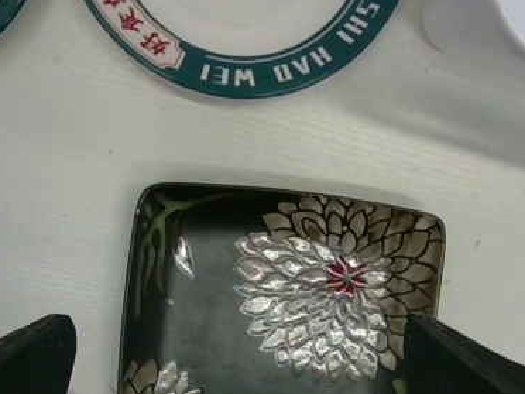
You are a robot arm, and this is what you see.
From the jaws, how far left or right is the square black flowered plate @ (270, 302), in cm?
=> 1.3 cm right
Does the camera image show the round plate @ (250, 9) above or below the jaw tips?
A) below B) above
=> B) above
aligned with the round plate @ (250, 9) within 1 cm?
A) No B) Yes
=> A) No
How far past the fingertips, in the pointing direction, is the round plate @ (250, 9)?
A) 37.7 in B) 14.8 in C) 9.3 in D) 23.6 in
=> C) 9.3 in
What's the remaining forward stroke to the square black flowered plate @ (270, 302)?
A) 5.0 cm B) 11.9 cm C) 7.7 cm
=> B) 11.9 cm
